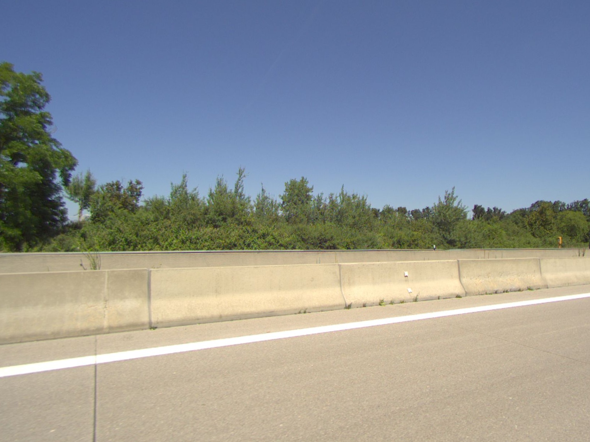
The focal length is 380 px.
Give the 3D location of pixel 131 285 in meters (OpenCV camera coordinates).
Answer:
(-2.41, 0.92, 5.77)

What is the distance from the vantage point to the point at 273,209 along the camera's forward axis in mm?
43456

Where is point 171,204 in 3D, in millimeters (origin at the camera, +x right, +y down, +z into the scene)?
(-10452, -1311, 32949)

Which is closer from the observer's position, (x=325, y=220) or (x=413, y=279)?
(x=413, y=279)

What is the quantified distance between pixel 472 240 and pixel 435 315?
43.3 meters

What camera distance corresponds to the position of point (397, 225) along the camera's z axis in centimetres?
4566

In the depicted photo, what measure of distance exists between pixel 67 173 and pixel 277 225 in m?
17.0

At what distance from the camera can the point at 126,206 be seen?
107 ft

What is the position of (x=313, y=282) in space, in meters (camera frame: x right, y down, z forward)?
(0.36, 1.12, 7.22)

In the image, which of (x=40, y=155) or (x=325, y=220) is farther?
(x=325, y=220)

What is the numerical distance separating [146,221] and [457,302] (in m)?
27.0

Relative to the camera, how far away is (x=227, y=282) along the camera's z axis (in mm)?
6458

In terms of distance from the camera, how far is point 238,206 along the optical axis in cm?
3505

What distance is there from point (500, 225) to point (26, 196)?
55.6m

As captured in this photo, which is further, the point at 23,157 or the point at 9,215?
the point at 9,215

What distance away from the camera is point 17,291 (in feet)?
17.0

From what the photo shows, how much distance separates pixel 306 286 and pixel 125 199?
2906cm

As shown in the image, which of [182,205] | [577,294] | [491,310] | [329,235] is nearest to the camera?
[491,310]

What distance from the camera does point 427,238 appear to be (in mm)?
42884

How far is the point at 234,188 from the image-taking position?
121 ft

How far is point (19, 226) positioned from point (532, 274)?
28.9 meters

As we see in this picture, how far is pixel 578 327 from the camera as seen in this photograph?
18.7 feet

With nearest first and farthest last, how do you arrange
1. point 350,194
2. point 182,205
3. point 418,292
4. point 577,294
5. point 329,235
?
1. point 418,292
2. point 577,294
3. point 182,205
4. point 329,235
5. point 350,194
